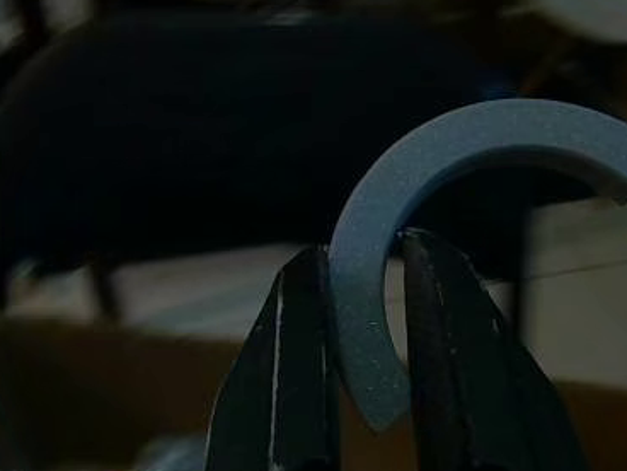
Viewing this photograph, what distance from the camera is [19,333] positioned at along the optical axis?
509mm

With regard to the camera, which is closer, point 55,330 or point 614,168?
point 614,168

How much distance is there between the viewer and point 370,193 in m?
0.098

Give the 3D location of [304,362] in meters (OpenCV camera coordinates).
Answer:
(-0.001, 0.014, 0.078)

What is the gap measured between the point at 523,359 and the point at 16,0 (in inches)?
35.08

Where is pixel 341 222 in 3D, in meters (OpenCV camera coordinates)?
(0.004, -0.002, 0.098)

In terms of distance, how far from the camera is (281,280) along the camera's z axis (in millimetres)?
91

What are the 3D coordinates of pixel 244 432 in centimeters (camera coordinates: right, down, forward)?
(-0.7, 1.9, 7.1)

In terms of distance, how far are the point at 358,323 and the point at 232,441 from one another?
0.029 meters

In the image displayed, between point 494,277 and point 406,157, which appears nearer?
point 406,157

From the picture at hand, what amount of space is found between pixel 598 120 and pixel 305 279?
0.048 m

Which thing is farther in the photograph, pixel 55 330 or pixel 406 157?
pixel 55 330

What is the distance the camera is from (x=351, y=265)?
0.097 m

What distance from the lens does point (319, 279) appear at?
0.296ft

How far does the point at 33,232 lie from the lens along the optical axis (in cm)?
55.7

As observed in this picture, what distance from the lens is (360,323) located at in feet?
0.312

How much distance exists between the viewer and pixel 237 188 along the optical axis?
544mm

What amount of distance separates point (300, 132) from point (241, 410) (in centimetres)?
46.4

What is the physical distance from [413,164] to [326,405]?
39mm

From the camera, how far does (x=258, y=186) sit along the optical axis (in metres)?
0.542
